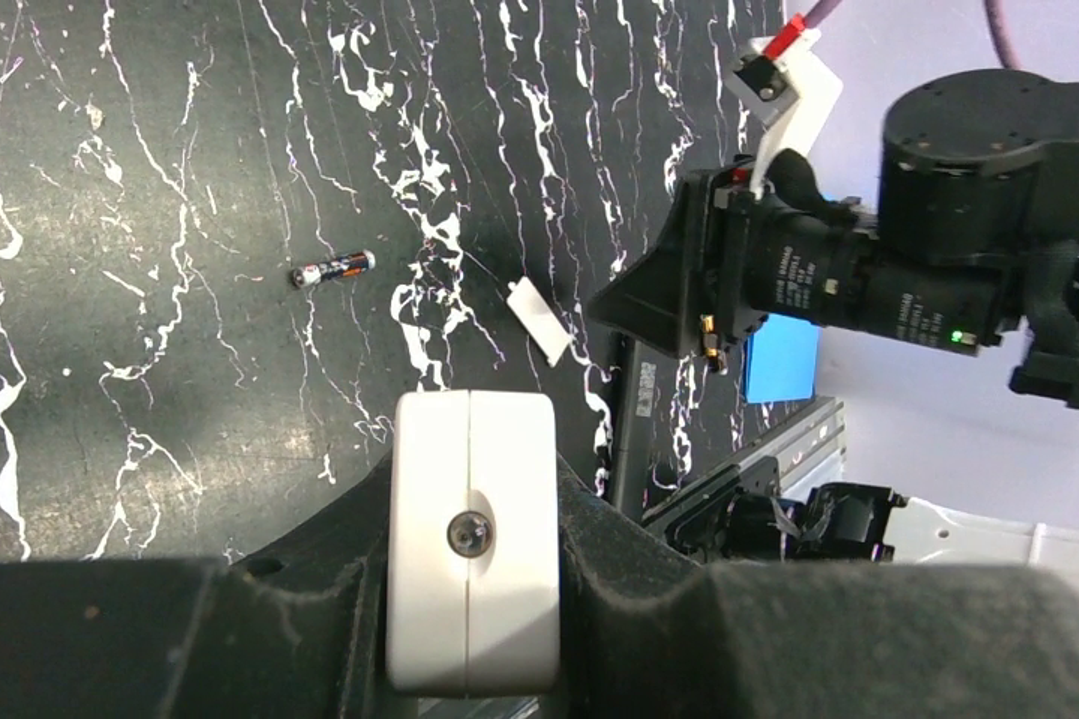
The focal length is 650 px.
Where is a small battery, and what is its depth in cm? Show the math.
Location: (346, 265)
Endpoints: (290, 279), (375, 259)
Apparent span = √((375 - 290)² + (279 - 259)²) = 87 px
True span ≈ 4.4 cm
Depth = focal length × true span / apparent span = 650 × 4.4 / 87 = 32.9 cm
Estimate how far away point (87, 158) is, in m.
0.25
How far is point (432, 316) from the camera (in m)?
0.37
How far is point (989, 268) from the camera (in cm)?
26.6
